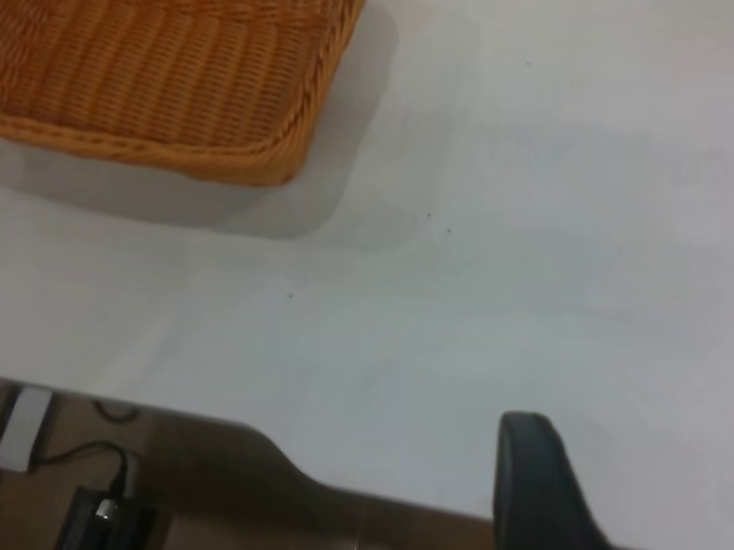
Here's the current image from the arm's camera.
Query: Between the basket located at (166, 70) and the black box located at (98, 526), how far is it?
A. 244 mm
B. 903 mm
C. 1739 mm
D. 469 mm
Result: B
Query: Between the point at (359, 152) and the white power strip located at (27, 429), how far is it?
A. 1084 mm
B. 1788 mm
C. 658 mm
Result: A
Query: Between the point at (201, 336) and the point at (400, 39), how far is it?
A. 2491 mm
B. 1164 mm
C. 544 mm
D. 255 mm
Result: D
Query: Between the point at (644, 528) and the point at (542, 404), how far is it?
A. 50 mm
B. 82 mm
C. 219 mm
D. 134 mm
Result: B
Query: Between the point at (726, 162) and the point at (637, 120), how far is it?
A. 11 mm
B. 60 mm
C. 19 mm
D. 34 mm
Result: B
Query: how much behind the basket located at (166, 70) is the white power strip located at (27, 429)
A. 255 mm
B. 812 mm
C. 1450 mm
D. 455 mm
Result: B
